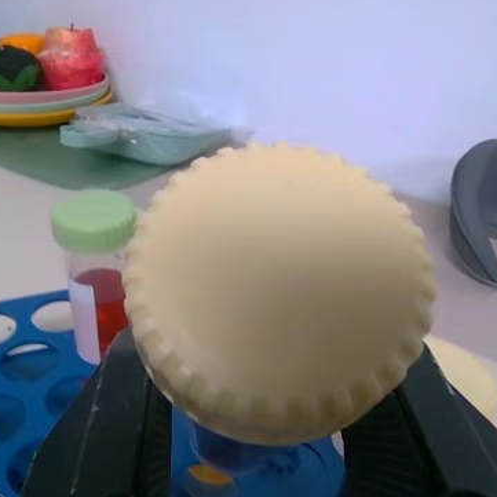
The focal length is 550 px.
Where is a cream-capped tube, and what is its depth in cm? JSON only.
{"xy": [280, 291], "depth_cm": 6.3}
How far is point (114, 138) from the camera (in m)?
0.549
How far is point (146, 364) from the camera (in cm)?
6.4
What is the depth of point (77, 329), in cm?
24.0
